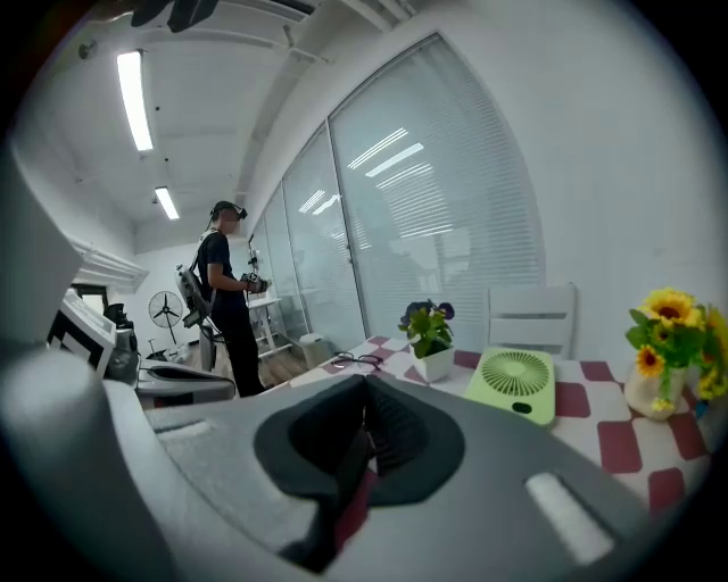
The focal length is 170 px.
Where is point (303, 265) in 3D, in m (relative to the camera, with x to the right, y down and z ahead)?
(-0.695, -0.286, 1.838)

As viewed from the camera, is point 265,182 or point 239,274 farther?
point 239,274

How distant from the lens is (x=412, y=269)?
3.034 ft

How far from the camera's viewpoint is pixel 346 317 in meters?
1.458

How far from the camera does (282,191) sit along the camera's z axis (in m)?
1.894

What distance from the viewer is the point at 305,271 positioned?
6.012ft

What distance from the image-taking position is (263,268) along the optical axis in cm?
324.2

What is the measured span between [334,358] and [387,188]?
93.3 centimetres

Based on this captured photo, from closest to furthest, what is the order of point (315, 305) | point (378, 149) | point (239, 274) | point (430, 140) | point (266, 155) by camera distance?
point (430, 140) < point (378, 149) < point (315, 305) < point (266, 155) < point (239, 274)

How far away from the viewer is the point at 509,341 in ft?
1.856

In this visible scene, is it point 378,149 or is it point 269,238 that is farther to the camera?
point 269,238

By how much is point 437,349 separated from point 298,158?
7.020 ft

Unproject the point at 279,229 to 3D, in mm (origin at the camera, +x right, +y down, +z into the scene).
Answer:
(-1214, -874, 2193)

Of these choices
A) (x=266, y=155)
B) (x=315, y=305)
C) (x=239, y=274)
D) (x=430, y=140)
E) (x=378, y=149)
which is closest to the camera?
(x=430, y=140)

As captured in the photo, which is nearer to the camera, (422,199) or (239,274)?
(422,199)

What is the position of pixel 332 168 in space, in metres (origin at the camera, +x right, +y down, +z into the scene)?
(-0.258, -0.962, 1.172)

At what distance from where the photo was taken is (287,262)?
85.41 inches

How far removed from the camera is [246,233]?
13.108 ft

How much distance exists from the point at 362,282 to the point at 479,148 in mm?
1032

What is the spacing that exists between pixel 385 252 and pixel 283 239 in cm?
170.4

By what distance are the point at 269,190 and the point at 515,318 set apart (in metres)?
3.127

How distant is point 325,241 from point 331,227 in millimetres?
146

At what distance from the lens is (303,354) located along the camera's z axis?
2263 mm
